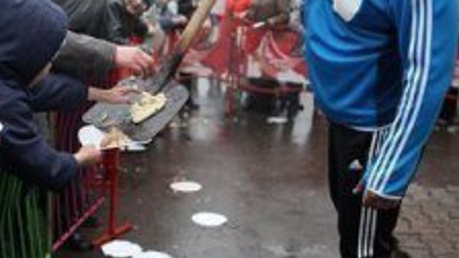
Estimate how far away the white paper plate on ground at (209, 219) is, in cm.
540.2
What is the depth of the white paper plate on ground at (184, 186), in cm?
622.9
